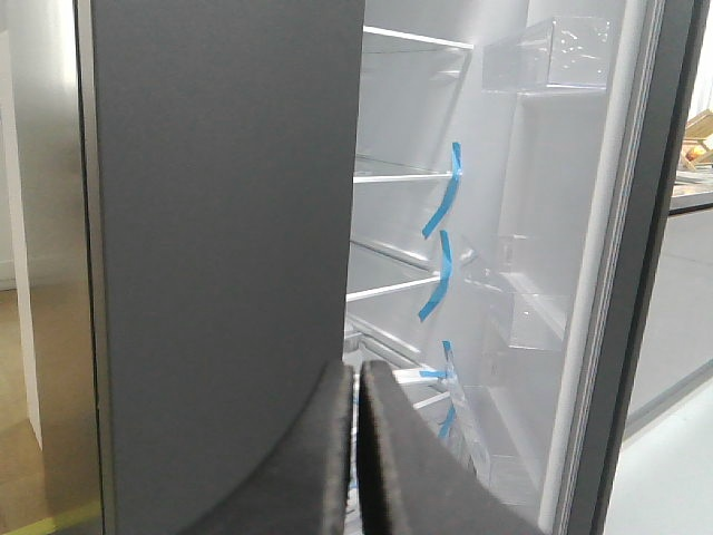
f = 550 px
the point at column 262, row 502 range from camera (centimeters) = 6.6
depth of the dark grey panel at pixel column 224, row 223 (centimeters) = 62.7
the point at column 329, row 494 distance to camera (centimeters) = 6.8
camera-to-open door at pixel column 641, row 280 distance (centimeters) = 69.9
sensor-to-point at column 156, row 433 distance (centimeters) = 63.2
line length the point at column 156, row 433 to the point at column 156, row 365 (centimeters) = 8.3
